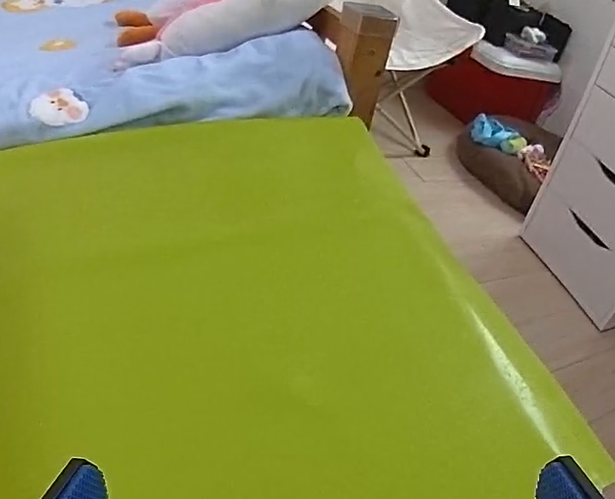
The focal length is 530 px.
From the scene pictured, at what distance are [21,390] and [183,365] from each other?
12.7cm

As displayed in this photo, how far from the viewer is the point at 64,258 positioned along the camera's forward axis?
445mm

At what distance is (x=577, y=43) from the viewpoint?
5.239ft

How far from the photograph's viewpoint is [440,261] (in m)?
0.533

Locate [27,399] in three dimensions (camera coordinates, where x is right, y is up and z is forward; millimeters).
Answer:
(-204, -102, 331)

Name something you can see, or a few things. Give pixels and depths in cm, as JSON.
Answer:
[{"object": "green table", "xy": [249, 341], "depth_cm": 40.6}]

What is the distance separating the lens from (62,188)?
1.711 feet

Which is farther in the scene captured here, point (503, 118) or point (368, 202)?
point (503, 118)

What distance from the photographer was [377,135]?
159.2cm

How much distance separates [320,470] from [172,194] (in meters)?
0.332

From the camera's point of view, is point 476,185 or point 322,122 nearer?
point 322,122

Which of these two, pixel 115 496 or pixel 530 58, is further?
pixel 530 58

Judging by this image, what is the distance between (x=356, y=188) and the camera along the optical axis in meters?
0.608

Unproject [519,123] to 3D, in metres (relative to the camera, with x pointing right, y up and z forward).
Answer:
(0.709, 0.446, 1.653)

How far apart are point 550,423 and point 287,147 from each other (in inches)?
17.23

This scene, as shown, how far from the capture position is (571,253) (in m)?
1.150

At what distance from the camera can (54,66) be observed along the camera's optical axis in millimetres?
713

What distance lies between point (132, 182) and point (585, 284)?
1.029 m
